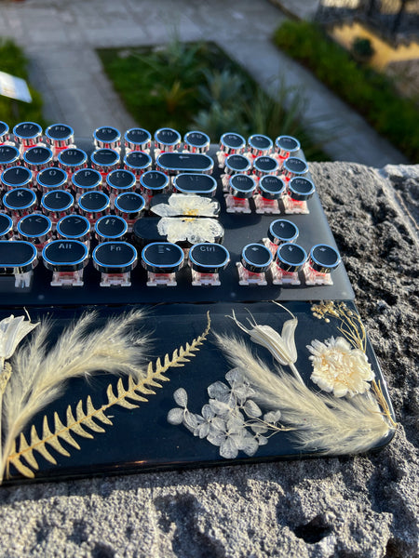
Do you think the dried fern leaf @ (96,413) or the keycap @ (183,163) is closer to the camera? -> The dried fern leaf sits closer.
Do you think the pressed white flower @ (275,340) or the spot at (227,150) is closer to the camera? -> The pressed white flower @ (275,340) sits closer.
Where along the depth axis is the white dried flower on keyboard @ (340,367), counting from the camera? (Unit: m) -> Around 0.355m.
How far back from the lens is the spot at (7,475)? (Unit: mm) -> Approximately 313mm.
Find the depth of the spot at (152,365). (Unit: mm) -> I'd say 345mm.
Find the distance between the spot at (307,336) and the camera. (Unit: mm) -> The camera is 366mm from the spot at (307,336).
